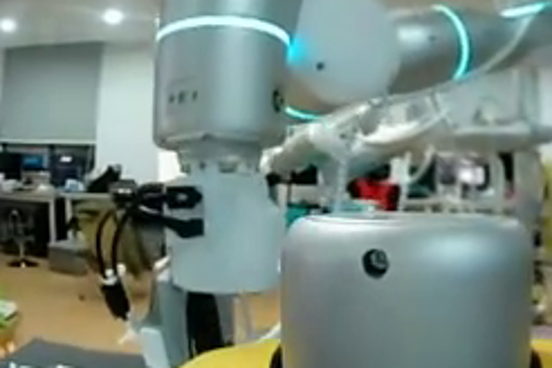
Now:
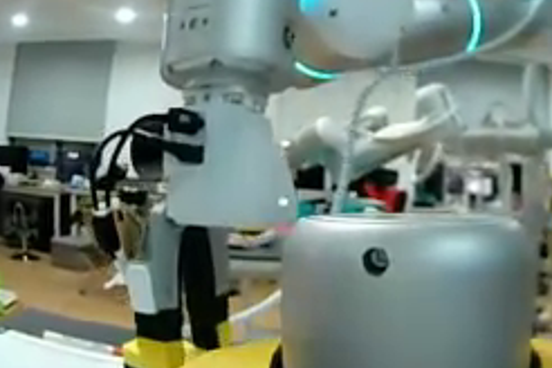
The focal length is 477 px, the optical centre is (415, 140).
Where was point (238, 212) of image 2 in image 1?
[239, 279]
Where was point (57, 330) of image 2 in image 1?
[70, 365]
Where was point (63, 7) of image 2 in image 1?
[51, 11]
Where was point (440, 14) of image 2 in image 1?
[427, 43]
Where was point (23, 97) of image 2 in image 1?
[14, 102]
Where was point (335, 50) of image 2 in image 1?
[323, 99]
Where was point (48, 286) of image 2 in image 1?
[47, 292]
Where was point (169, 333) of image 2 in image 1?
out of view
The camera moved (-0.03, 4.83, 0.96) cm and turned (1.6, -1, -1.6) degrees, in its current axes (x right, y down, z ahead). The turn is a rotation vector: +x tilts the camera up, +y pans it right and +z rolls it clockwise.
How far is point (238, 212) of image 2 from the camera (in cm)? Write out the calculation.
Match in image 1: (239, 279)
Lens distortion: too large to triangulate
Depth ≈ 26.3 cm
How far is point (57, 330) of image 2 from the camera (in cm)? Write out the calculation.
Match in image 1: (70, 365)
Lens distortion: too large to triangulate
Depth ≈ 42.7 cm
